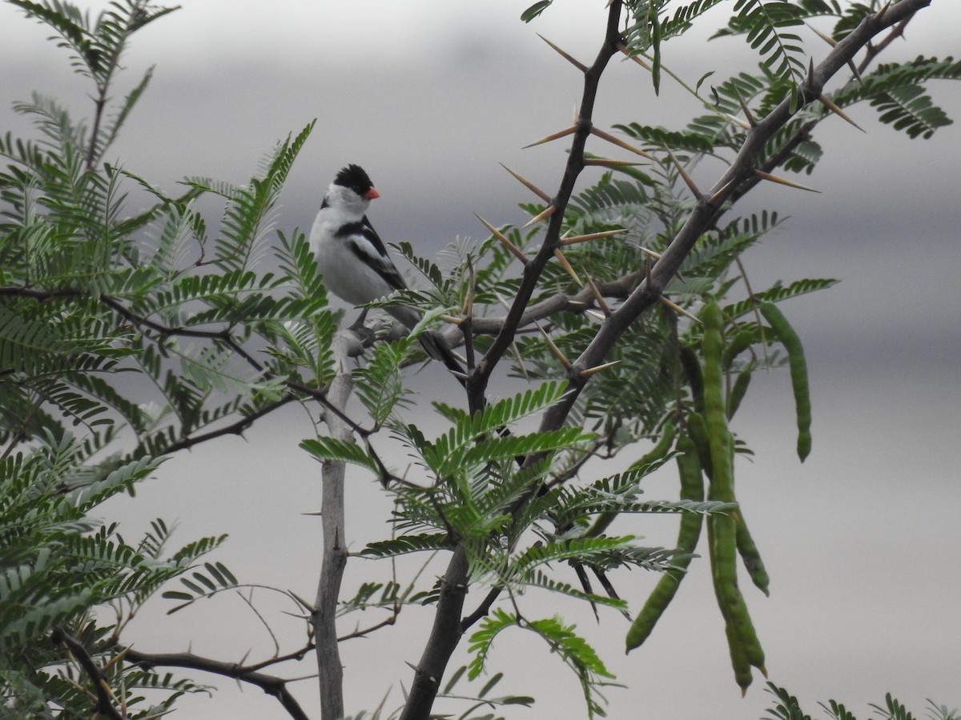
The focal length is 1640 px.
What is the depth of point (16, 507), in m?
0.674
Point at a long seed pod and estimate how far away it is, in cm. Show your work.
Position in the image: (724, 494)
Edges: (706, 304), (741, 690)
Apparent size = sqrt((741 - 706)^2 + (690 - 304)^2) = 388 px
True size: about 20.1 cm
Depth = focal length * true size / apparent size = 1640 * 20.1 / 388 = 85.0 cm
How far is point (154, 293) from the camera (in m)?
0.712
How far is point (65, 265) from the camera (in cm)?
68.6
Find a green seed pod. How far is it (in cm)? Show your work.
Position in the image: (684, 546)
Edges: (633, 649), (692, 442)
Apparent size = sqrt((692 - 633)^2 + (649 - 442)^2) = 215 px
True size: about 11.2 cm
Depth = focal length * true size / apparent size = 1640 * 11.2 / 215 = 85.4 cm
